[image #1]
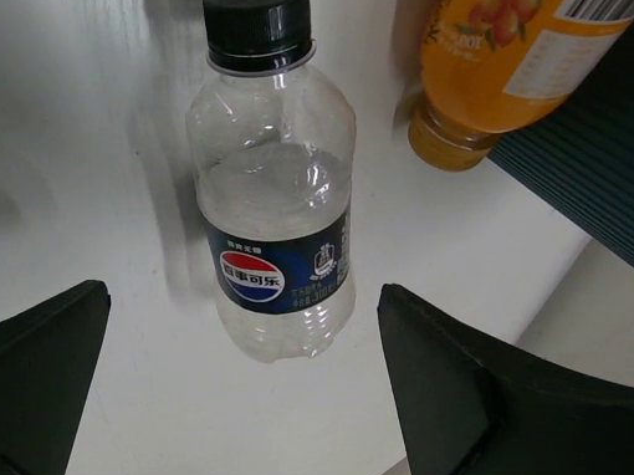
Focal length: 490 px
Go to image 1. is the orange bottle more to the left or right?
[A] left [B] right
[B] right
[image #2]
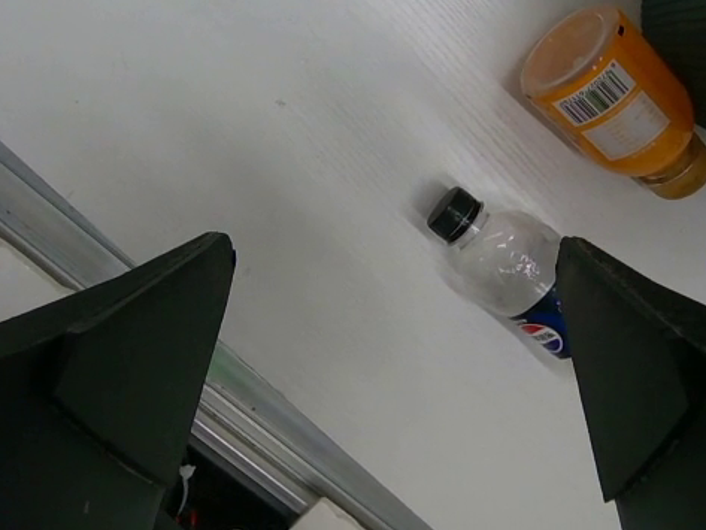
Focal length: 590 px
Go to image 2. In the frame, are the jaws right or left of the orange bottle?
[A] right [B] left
[B] left
